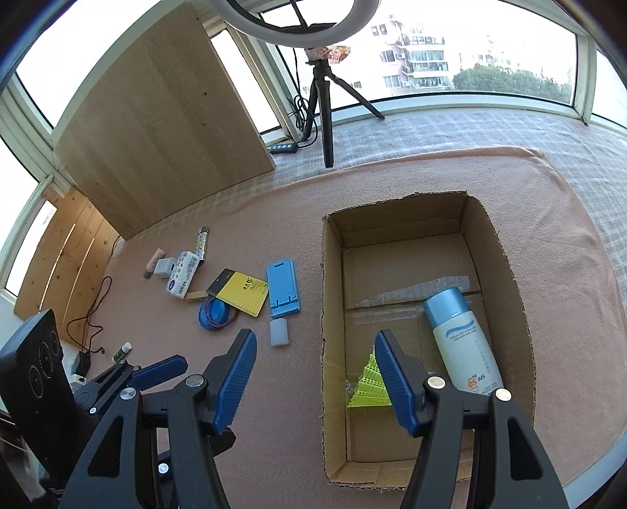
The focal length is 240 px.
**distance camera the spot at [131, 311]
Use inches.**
16.2 in

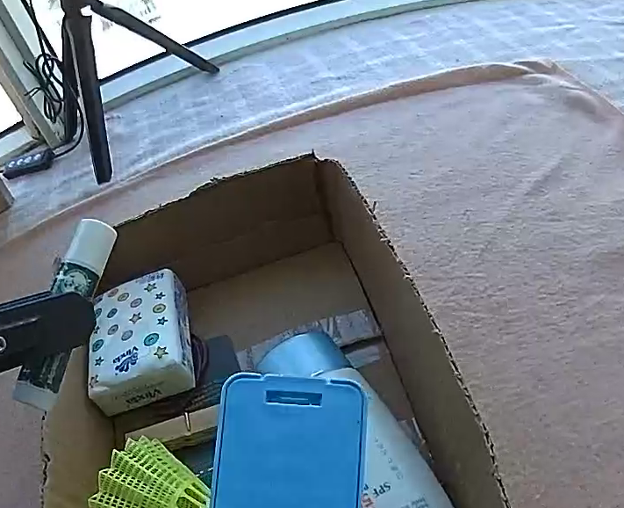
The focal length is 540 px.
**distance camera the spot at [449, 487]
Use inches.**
8.2 in

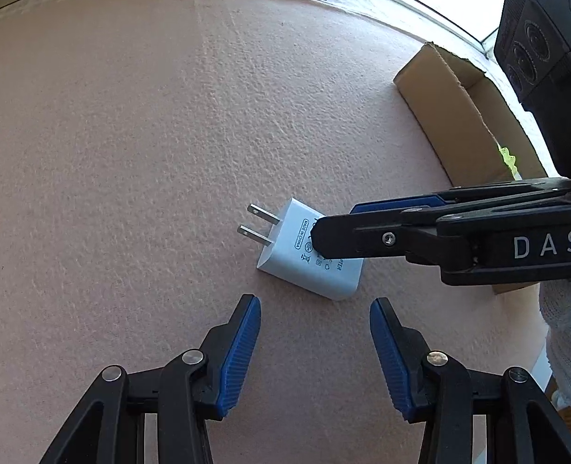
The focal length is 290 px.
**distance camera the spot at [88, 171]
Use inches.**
4.9 in

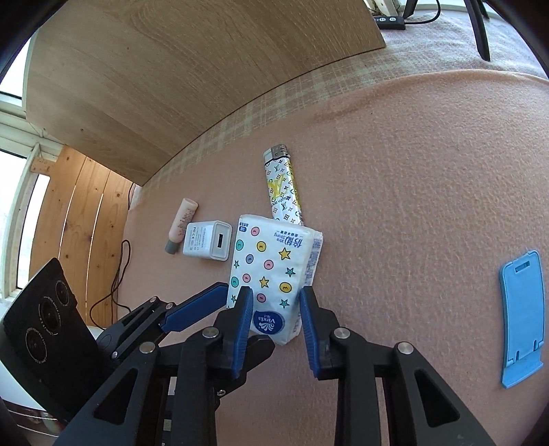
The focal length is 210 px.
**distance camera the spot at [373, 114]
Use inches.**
5.3 in

